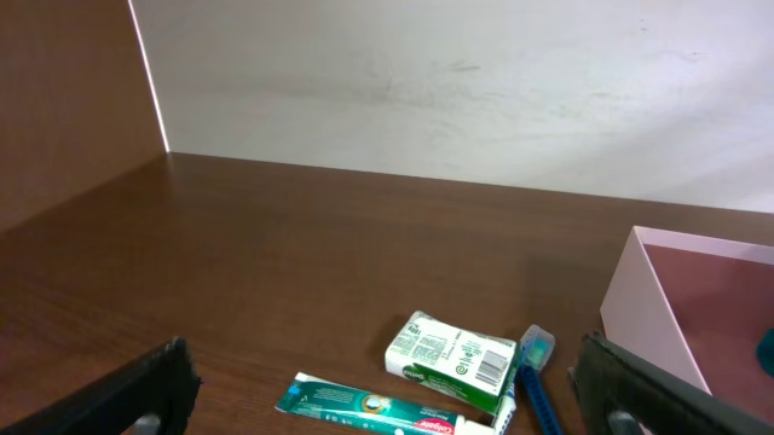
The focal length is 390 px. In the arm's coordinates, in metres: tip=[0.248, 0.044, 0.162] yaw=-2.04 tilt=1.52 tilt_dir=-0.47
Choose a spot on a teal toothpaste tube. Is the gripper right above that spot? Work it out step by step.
Teal toothpaste tube: at (318, 399)
Spot straight below the gripper: below the picture
Gap right in the picture: about -0.043 m
Gap up in the picture: about 0.108 m
Picture right, in the arm's axes = (cos(yaw), sin(yaw)) = (cos(-2.04), sin(-2.04)) = (-0.452, -0.892)
Picture up, in the arm's axes = (-sin(yaw), cos(yaw)) = (0.892, -0.452)
Move = gap right * picture right + gap up * picture up = -0.043 * (-0.452, -0.892) + 0.108 * (0.892, -0.452) = (0.116, -0.010) m
Goal = tip + move = (0.248, 0.044) + (0.116, -0.010) = (0.364, 0.034) m
Distance to move = sqrt(0.116^2 + (-0.010)^2) = 0.116 m
Lined up (within 0.02 m)? 0.116 >= 0.02, so no
